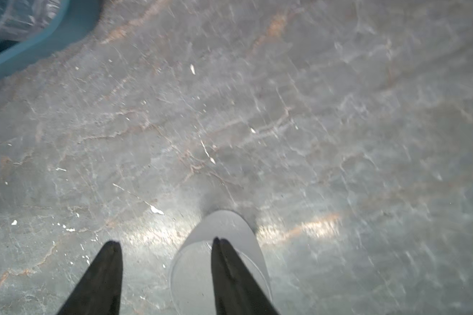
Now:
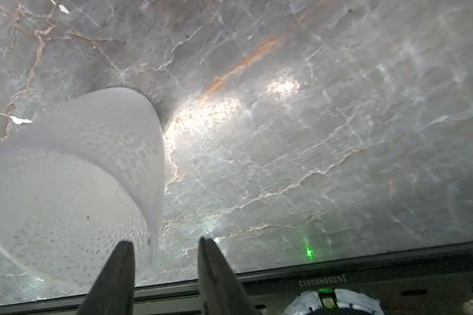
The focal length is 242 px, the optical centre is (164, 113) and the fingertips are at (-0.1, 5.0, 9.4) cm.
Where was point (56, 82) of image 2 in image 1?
[191, 195]
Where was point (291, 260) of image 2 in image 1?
out of view
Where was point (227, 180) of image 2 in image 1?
[292, 303]
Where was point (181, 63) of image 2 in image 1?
[275, 210]
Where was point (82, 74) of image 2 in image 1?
[209, 196]
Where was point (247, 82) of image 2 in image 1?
[317, 235]
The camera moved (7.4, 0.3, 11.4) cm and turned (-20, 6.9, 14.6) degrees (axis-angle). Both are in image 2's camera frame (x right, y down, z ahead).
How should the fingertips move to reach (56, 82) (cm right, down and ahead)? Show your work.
Match in image 1: (191, 195)
Lens distortion: small
Corrected for the turn = (191, 195) rotated by (20, -6.9, -14.6) degrees = (169, 103)
Disparity in x = 169 - 56 = 113 px
Pixels from centre = 169 - 164 = 5 px
Depth = (focal length · move right - pixels from centre · move ahead) / disparity = (242 · 7.4 - 5 · 11.4) / 113 = (1790.8 - 57) / 113 = 1733.8 / 113 = 15.3 cm
Right of the camera ≈ -6.8 cm
Down from the camera ≈ -1.8 cm
Offset = (right, down, depth) - fingertips = (-6.8, -1.8, 15.3) - (-0.1, 5.0, 9.4) = (-6.7, -6.8, 5.9) cm
Between the fingers? no
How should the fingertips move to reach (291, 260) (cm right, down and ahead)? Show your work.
Match in image 1: out of view, so can't triangulate
Depth ≈ 19.1 cm
Right of the camera ≈ 10.0 cm
Down from the camera ≈ 10.9 cm
Offset = (right, down, depth) - fingertips = (10.0, 10.9, 19.1) - (-0.1, 5.0, 9.4) = (10.1, 5.9, 9.7) cm
Between the fingers? no
